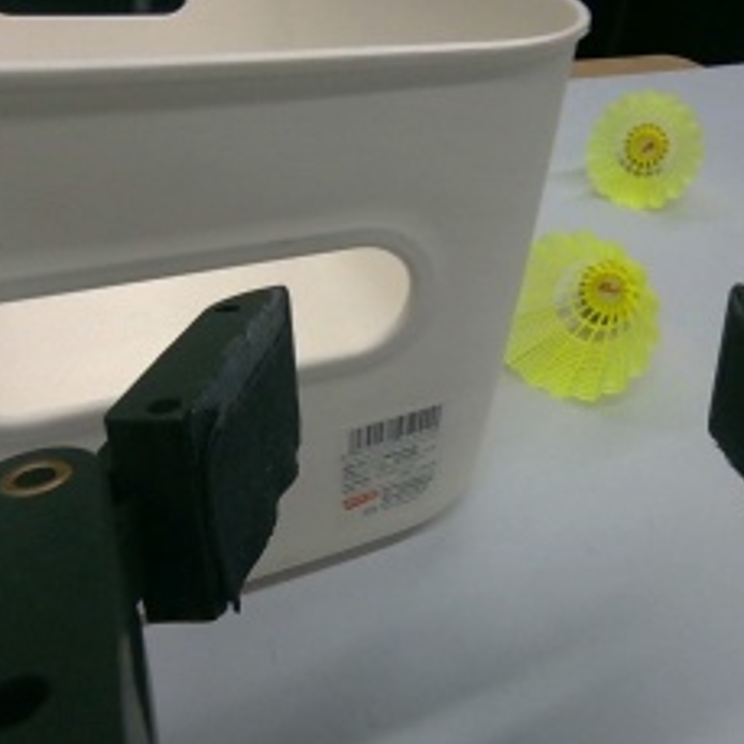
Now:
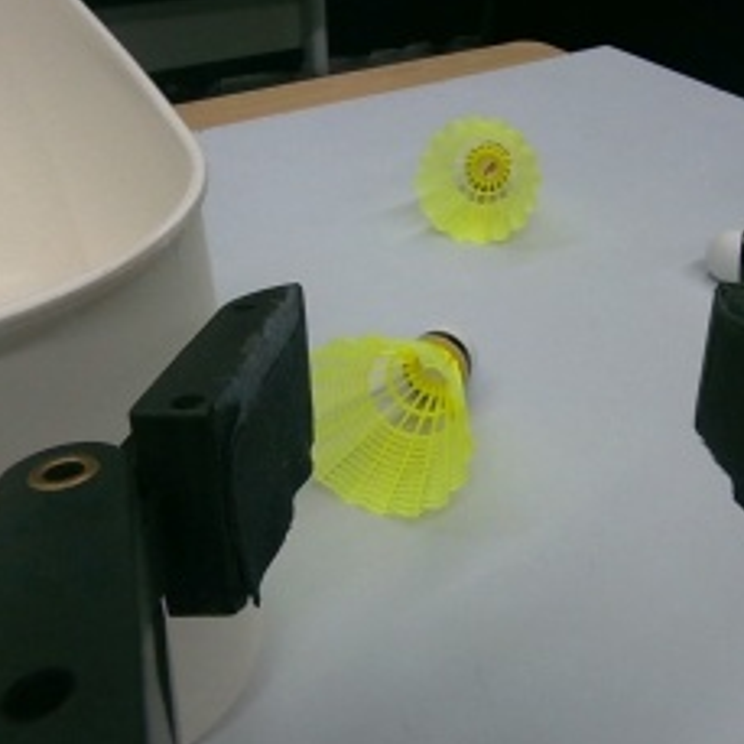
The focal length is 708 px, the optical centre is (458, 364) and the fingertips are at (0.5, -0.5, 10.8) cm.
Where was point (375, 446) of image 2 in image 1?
[554, 346]
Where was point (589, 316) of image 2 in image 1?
[739, 277]
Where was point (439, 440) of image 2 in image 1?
[612, 347]
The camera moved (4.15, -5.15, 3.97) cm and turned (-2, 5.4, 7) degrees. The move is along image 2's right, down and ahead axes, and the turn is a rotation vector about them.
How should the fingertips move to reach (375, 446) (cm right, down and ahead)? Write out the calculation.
Match in image 1: (554, 346)
Lens distortion: small
With the camera's turn undone = (554, 346) rotated by (2, -5.4, -7) degrees = (483, 314)
Parallax in y = 314 - 446 = -132 px
Pixels from centre = 314 - 364 = -50 px
Depth = (focal length · move down - pixels from centre · move ahead) / parallax = (708 · (-5.15) - (-50) · 3.97) / (-132) = (-3646.2 - (-198.5)) / (-132) = -3447.7 / (-132) = 26.1 cm
Right of the camera = (x - centre x) · depth / focal length = (375 - 458) · 26.1 / 708 = -3.1 cm
Down from the camera = (y - centre y) · depth / focal length = (446 - 364) · 26.1 / 708 = 3.0 cm
Offset = (right, down, depth) - fingertips = (-3.1, 3.0, 26.1) - (0.5, -0.5, 10.8) = (-3.6, 3.5, 15.3) cm
Between the fingers? no
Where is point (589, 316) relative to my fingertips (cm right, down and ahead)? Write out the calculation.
Match in image 1: (739, 277)
Lens distortion: small
With the camera's turn undone = (739, 277) rotated by (2, -5.4, -7) degrees = (652, 226)
Parallax in y = 226 - 316 = -90 px
Pixels from centre = 226 - 364 = -138 px
Depth = (focal length · move down - pixels from centre · move ahead) / parallax = (708 · (-5.15) - (-138) · 3.97) / (-90) = (-3646.2 - (-547.86)) / (-90) = -3098.34 / (-90) = 34.4 cm
Right of the camera = (x - centre x) · depth / focal length = (589 - 458) · 34.4 / 708 = 6.4 cm
Down from the camera = (y - centre y) · depth / focal length = (316 - 364) · 34.4 / 708 = -2.3 cm
Offset = (right, down, depth) - fingertips = (6.4, -2.3, 34.4) - (0.5, -0.5, 10.8) = (5.9, -1.8, 23.6) cm
Between the fingers? no
